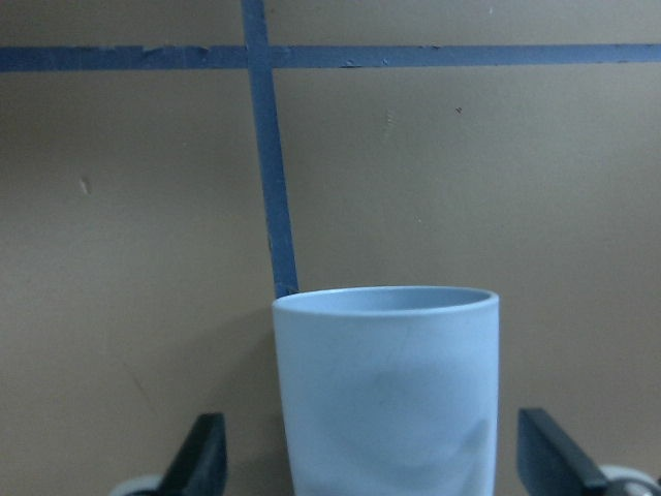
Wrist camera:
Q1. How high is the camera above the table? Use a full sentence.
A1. The camera is 200 millimetres above the table.

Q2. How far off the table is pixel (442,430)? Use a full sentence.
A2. Measured up from the table, pixel (442,430) is at 56 millimetres.

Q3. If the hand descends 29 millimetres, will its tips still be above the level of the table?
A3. yes

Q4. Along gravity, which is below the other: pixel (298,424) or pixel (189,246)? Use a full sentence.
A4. Of pixel (298,424) and pixel (189,246), pixel (189,246) is lower.

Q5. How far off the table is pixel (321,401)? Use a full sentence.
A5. Pixel (321,401) is 46 millimetres above the table.

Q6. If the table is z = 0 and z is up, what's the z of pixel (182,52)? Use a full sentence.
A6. Relative to the table, the height of pixel (182,52) is 0 millimetres.

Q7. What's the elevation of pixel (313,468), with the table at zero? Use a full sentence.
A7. Pixel (313,468) is 38 millimetres above the table.

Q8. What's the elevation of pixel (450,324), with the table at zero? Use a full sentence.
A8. Pixel (450,324) is 57 millimetres above the table.

